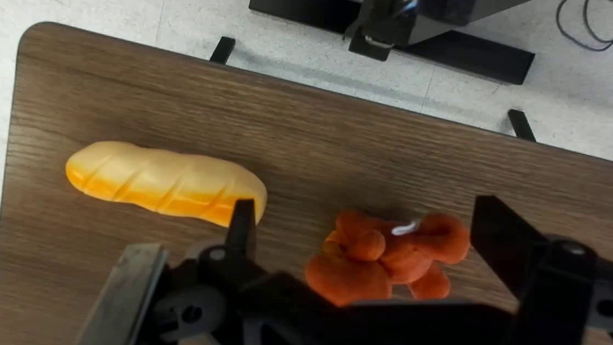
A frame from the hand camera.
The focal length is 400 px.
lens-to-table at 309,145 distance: 22 cm
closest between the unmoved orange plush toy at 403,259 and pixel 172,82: the unmoved orange plush toy at 403,259
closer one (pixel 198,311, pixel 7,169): pixel 198,311
